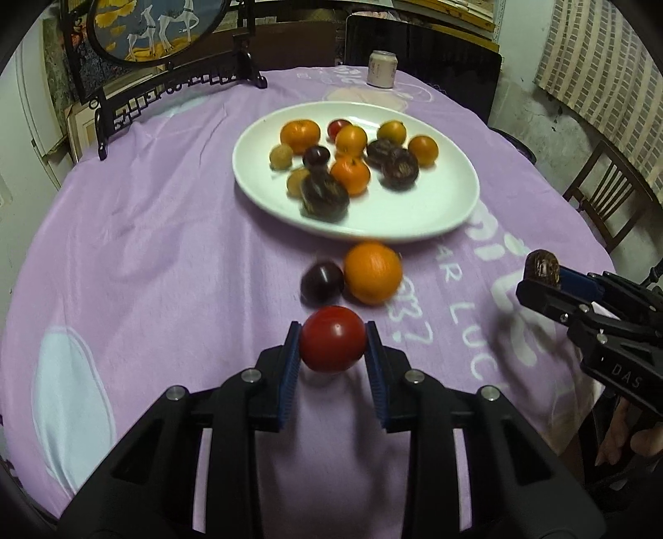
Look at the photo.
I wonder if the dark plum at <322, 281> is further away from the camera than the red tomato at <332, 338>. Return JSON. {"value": true}
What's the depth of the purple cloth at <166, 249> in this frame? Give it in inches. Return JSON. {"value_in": 7.4}
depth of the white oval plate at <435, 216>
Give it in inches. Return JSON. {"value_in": 8.7}
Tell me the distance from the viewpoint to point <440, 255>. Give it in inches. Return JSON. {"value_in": 8.1}
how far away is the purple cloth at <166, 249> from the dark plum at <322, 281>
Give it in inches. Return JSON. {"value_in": 5.6}
